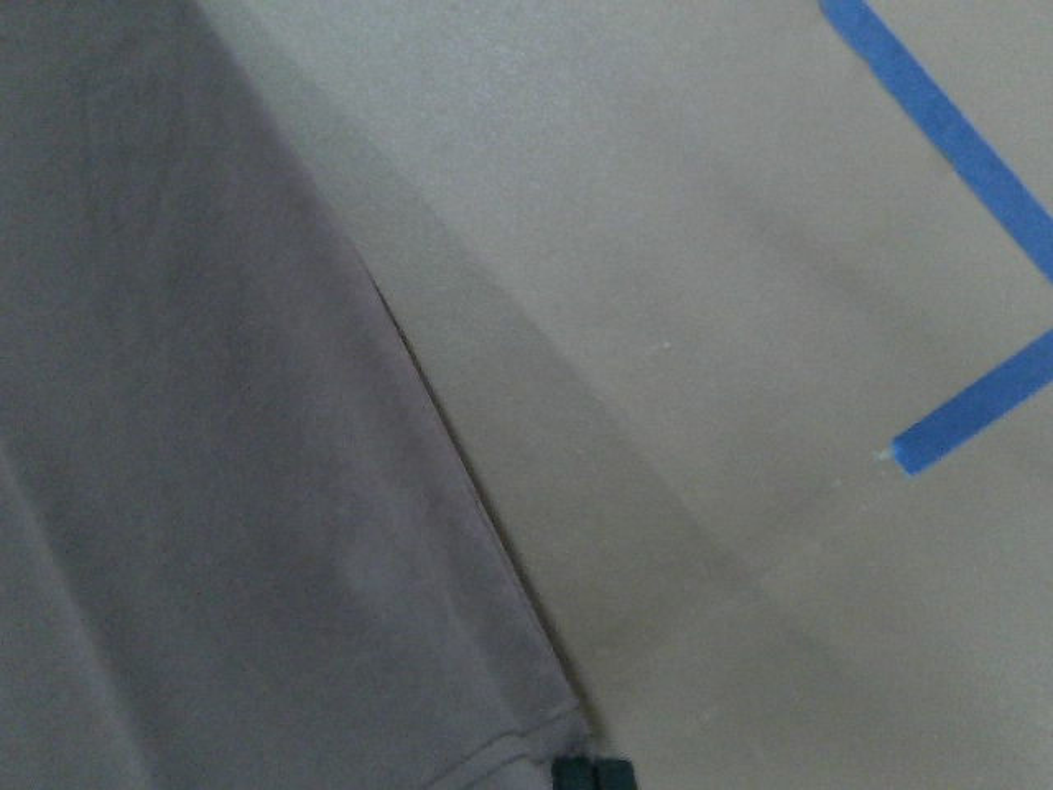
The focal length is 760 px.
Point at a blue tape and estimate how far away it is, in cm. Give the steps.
Position in the image: (981, 168)
Edges: (933, 144), (964, 117)
Apparent size = √((964 - 933)² + (144 - 117)²) = 41 px
Actual size ≈ 1.0 cm
Distance from the camera = focal length · actual size / apparent size = 760 · 1.0 / 41 = 18.5 cm
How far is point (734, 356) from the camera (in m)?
0.193
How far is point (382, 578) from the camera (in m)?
0.200
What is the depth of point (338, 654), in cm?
20.0
